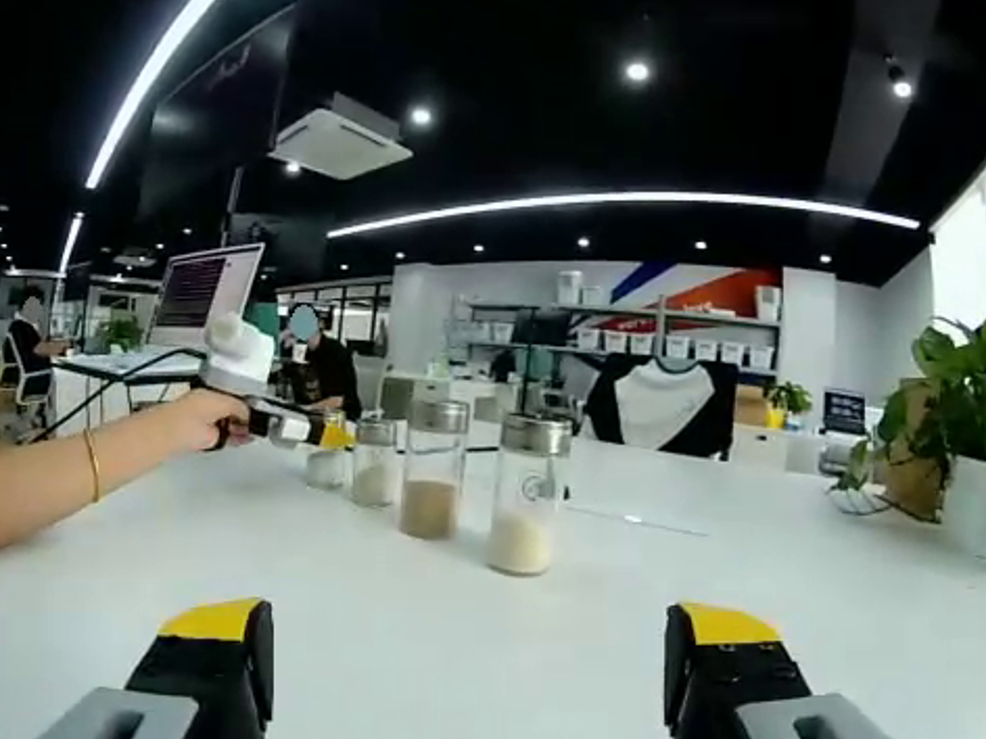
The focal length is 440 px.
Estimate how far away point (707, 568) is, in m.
0.345
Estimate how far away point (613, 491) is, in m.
0.610
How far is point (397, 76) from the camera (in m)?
2.381
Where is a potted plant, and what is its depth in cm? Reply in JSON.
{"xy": [788, 399], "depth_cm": 245.5}
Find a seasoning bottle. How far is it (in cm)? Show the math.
Location: (537, 443)
Endpoints: (496, 491), (562, 500)
Size in pixels = sqrt((562 - 496)^2 + (500 - 491)^2) = 67 px
True size ≈ 5.1 cm
Distance = focal length * true size / size in pixels = 440 * 5.1 / 67 = 33.5 cm
